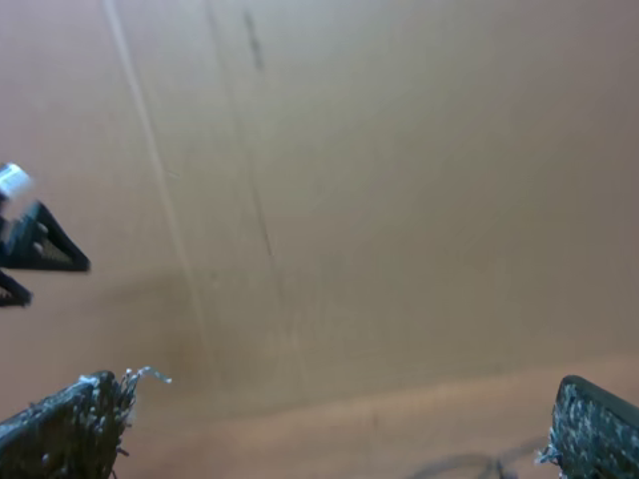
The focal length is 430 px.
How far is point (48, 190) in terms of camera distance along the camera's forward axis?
2.263ft

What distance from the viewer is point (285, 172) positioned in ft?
2.051

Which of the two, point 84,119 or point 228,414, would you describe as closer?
point 84,119

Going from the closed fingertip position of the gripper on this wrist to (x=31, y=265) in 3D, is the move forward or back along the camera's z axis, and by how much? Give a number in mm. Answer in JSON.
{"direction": "forward", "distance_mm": 306}

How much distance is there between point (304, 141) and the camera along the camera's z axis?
2.010 feet

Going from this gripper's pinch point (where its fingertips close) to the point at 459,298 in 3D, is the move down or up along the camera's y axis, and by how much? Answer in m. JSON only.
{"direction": "down", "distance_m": 0.052}

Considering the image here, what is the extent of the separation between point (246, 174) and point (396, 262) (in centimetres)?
25.1

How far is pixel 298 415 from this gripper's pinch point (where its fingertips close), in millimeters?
621

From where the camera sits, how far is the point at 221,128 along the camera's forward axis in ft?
2.060

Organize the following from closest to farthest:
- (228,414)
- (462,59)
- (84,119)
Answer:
(462,59)
(84,119)
(228,414)

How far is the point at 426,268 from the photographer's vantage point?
2.032ft

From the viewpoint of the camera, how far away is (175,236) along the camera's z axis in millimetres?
671

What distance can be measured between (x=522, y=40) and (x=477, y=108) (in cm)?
10.1

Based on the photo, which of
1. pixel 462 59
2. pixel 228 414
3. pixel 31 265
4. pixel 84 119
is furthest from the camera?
pixel 228 414

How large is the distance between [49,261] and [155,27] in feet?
1.237

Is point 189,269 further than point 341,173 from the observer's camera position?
Yes

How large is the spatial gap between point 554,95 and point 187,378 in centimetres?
69.1

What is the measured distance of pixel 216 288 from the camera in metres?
0.677

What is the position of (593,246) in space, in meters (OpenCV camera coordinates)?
(0.382, 0.010, 0.577)

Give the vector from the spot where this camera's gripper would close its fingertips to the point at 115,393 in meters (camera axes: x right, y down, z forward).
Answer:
(-0.049, -0.002, -0.001)

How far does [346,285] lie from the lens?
25.32 inches

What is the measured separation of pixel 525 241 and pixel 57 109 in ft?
2.325

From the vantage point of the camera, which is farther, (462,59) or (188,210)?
(188,210)

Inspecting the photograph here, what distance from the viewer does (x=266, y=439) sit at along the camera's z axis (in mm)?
629

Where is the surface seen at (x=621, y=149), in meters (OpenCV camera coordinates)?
(0.402, -0.120, 0.547)

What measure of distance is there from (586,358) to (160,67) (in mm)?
744

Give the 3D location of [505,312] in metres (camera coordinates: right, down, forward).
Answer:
(0.271, 0.106, 0.613)
